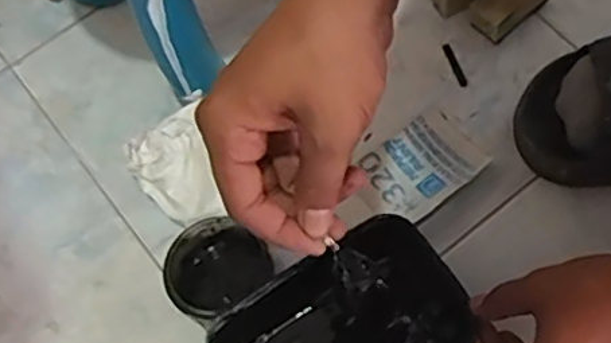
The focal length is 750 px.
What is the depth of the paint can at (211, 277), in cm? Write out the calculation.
Endpoints: (171, 302), (260, 240)
True size ≈ 8.2 cm
Apparent size = sqrt((260 - 171)^2 + (302 - 240)^2) = 108 px
Distance = focal length * true size / apparent size = 750 * 8.2 / 108 = 56.9 cm
